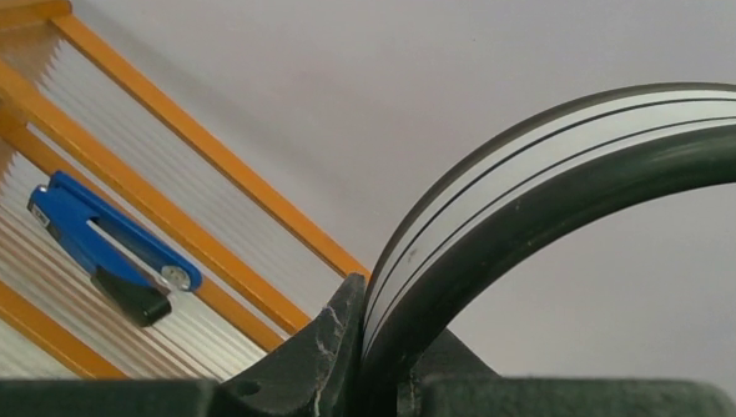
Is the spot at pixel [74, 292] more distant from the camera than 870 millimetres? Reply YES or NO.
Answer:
NO
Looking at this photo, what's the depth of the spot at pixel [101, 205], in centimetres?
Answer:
Its depth is about 48.4 centimetres.
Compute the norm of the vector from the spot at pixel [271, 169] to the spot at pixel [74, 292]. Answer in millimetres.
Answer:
Approximately 209 millimetres.
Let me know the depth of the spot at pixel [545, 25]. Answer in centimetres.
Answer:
Estimated at 44.4 centimetres.
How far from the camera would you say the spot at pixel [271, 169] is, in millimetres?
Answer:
Around 566 millimetres.
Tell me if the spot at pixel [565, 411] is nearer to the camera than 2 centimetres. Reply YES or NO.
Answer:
NO
